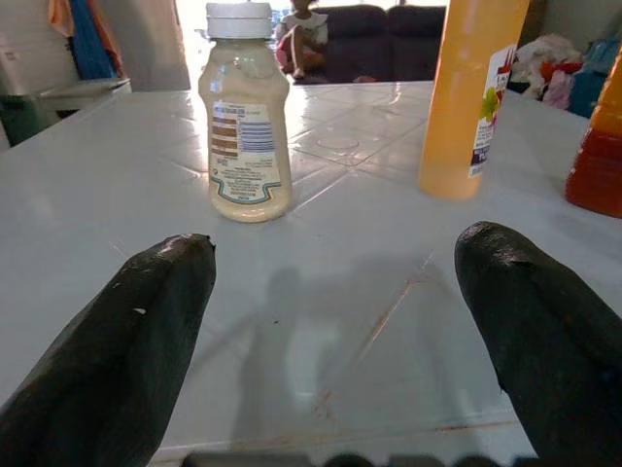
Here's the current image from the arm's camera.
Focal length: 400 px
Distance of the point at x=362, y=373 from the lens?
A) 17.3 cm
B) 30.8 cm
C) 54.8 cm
A

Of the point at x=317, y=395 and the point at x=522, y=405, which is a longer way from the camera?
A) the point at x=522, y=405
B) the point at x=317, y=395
B

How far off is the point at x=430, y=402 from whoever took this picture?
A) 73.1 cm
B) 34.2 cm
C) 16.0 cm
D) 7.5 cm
C

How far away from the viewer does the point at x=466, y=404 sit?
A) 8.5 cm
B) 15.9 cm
B

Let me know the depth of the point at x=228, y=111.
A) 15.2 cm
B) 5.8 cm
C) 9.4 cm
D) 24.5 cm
D

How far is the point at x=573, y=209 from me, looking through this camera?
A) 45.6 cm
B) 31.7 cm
B

